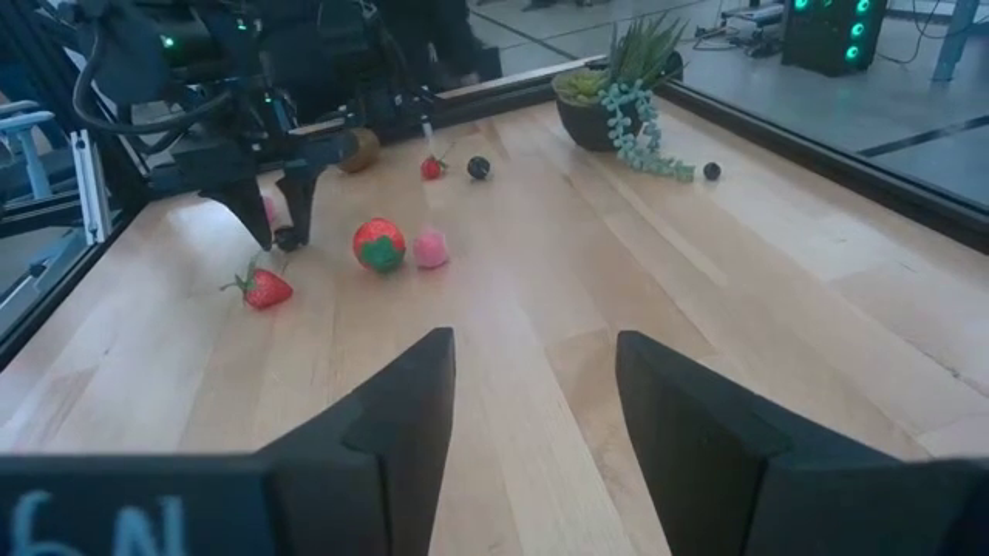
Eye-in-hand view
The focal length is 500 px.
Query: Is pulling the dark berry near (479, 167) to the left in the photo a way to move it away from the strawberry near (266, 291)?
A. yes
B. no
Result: B.
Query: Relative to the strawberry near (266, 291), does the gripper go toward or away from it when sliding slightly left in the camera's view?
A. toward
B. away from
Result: A.
